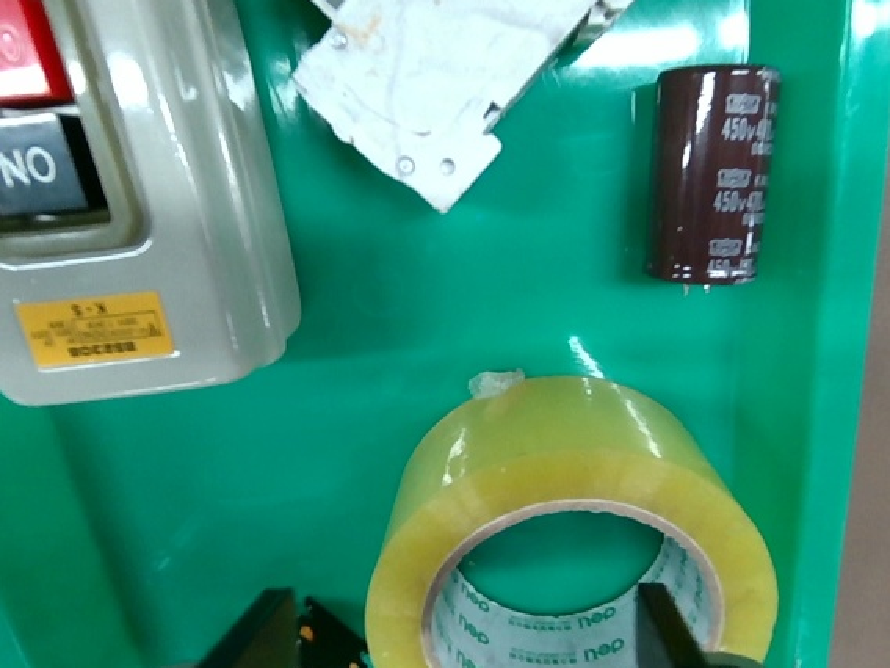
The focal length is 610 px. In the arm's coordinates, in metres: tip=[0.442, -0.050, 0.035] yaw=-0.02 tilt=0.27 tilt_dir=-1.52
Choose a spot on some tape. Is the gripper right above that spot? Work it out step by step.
Tape: at (572, 577)
Spot straight below the gripper: (472, 512)
Gap right in the picture ≈ 0.035 m
Gap up in the picture ≈ -0.028 m
Picture right, in the arm's axes = (cos(yaw), sin(yaw)) = (cos(-0.02), sin(-0.02)) = (1.000, -0.020)
Picture up, in the arm's axes = (-sin(yaw), cos(yaw)) = (0.020, 1.000)
Move = gap right * picture right + gap up * picture up = 0.035 * (1.000, -0.020) + (-0.028) * (0.020, 1.000) = (0.034, -0.029) m
New position = tip + move = (0.442, -0.050) + (0.034, -0.029) = (0.476, -0.079) m
Length of the move = sqrt(0.034^2 + (-0.029)^2) = 0.045 m
Lined up (within 0.02 m)? 0.045 >= 0.02, so no
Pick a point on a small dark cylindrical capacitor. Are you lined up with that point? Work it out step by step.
Small dark cylindrical capacitor: at (713, 176)
Spot straight below the gripper: (472, 512)
Gap right in the picture ≈ 0.062 m
Gap up in the picture ≈ 0.107 m
Picture right, in the arm's axes = (cos(yaw), sin(yaw)) = (cos(-0.02), sin(-0.02)) = (1.000, -0.020)
Picture up, in the arm's axes = (-sin(yaw), cos(yaw)) = (0.020, 1.000)
Move = gap right * picture right + gap up * picture up = 0.062 * (1.000, -0.020) + 0.107 * (0.020, 1.000) = (0.064, 0.106) m
New position = tip + move = (0.442, -0.050) + (0.064, 0.106) = (0.506, 0.056) m
Length of the move = sqrt(0.064^2 + 0.106^2) = 0.124 m
Lined up (within 0.02 m)? 0.124 >= 0.02, so no
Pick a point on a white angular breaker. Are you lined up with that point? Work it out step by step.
White angular breaker: at (445, 76)
Spot straight below the gripper: (472, 512)
Gap right in the picture ≈ -0.001 m
Gap up in the picture ≈ 0.129 m
Picture right, in the arm's axes = (cos(yaw), sin(yaw)) = (cos(-0.02), sin(-0.02)) = (1.000, -0.020)
Picture up, in the arm's axes = (-sin(yaw), cos(yaw)) = (0.020, 1.000)
Move = gap right * picture right + gap up * picture up = -0.001 * (1.000, -0.020) + 0.129 * (0.020, 1.000) = (0.002, 0.129) m
New position = tip + move = (0.442, -0.050) + (0.002, 0.129) = (0.444, 0.079) m
Length of the move = sqrt(0.002^2 + 0.129^2) = 0.129 m
Lined up (within 0.02 m)? 0.129 >= 0.02, so no
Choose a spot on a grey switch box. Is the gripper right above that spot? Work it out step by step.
Grey switch box: at (135, 193)
Spot straight below the gripper: (472, 512)
Gap right in the picture ≈ -0.061 m
Gap up in the picture ≈ 0.108 m
Picture right, in the arm's axes = (cos(yaw), sin(yaw)) = (cos(-0.02), sin(-0.02)) = (1.000, -0.020)
Picture up, in the arm's axes = (-sin(yaw), cos(yaw)) = (0.020, 1.000)
Move = gap right * picture right + gap up * picture up = -0.061 * (1.000, -0.020) + 0.108 * (0.020, 1.000) = (-0.059, 0.109) m
New position = tip + move = (0.442, -0.050) + (-0.059, 0.109) = (0.383, 0.059) m
Length of the move = sqrt((-0.059)^2 + 0.109^2) = 0.124 m
Lined up (within 0.02 m)? 0.124 >= 0.02, so no
